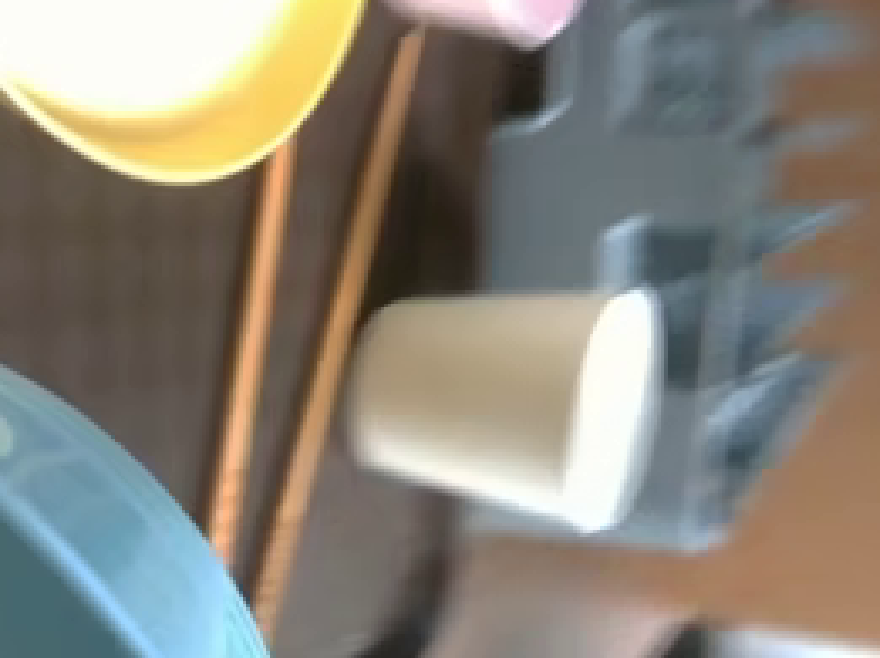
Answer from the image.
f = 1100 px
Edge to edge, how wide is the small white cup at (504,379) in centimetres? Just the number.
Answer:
6.4
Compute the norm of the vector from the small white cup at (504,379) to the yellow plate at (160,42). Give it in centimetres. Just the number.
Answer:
14.1
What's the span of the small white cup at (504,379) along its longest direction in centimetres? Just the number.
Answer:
10.4
